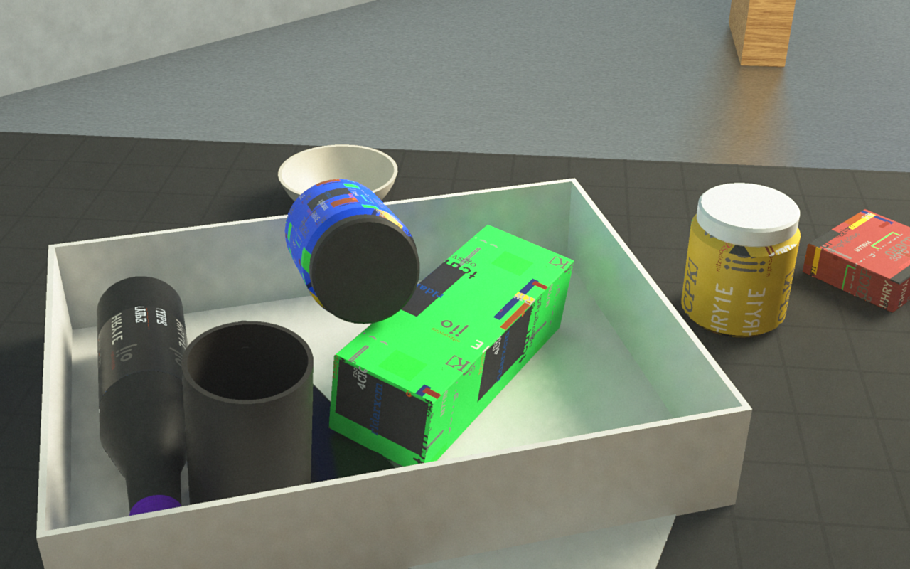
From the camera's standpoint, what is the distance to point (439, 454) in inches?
29.35

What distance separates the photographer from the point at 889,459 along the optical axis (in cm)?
75.7

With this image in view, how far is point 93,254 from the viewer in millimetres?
845

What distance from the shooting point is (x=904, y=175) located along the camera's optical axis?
109.2 cm

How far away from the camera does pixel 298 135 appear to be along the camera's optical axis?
3.011 meters

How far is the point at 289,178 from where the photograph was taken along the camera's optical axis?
103.5 cm

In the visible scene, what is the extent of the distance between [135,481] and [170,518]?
7.3 centimetres

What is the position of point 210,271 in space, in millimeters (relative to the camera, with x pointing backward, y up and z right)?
(-877, 10, -184)

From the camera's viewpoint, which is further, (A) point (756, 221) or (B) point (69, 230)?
(B) point (69, 230)

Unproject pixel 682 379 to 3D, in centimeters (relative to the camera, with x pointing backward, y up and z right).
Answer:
(-76.4, -6.2, 14.9)

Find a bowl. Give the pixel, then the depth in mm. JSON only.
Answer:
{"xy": [338, 166], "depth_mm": 1066}

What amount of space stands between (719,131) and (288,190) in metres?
2.223

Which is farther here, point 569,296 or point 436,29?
point 436,29

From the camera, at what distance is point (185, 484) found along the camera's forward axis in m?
0.731

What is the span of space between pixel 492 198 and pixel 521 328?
0.499 feet

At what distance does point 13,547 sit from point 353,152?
0.495m

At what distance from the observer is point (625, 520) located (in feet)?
2.305

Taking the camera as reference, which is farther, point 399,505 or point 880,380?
point 880,380
